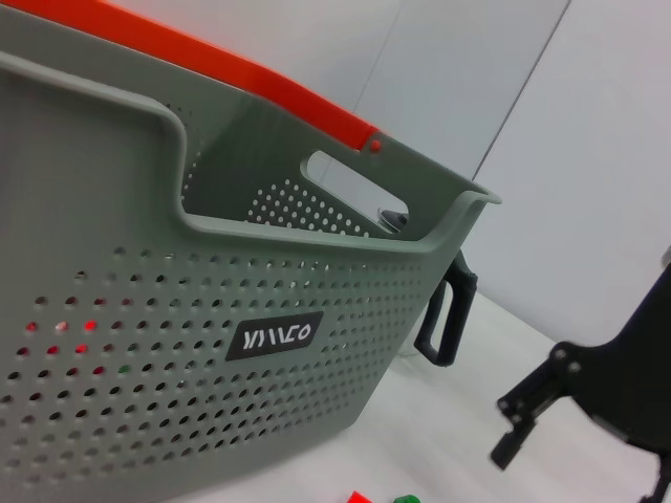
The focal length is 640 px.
<question>Tell me whether the point at <588, 259> is closer to the camera than the point at <186, 158>. Return a boolean.</question>
<answer>False</answer>
<question>Tell me whether the point at <208, 287> is closer to the camera than the point at <316, 102>. Return a boolean.</question>
<answer>True</answer>
<question>Tell me whether the point at <440, 271> is closer to the camera than the point at <263, 280>. Return a boolean.</question>
<answer>False</answer>
<question>Tell me the distance from the viewpoint to the point at <92, 106>. (in inches)</question>
<answer>7 in.</answer>
<question>How far is the point at <316, 102> to the point at <186, 158> (inches)?</question>
<answer>5 in.</answer>
<question>Find the real distance, not the image one, between the point at <208, 287> and the point at <92, 106>. (in inches)</question>
<answer>4 in.</answer>
<question>Kindly provide the distance between the point at <263, 280> and the point at <588, 259>. (in inches)</question>
<answer>30 in.</answer>
